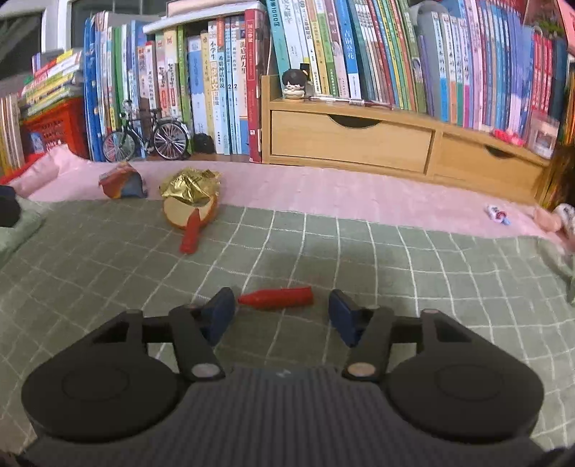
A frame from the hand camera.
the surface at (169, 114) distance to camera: 0.391 m
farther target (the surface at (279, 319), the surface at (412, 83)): The surface at (412, 83)
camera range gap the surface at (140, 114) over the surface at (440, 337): 0.317 m
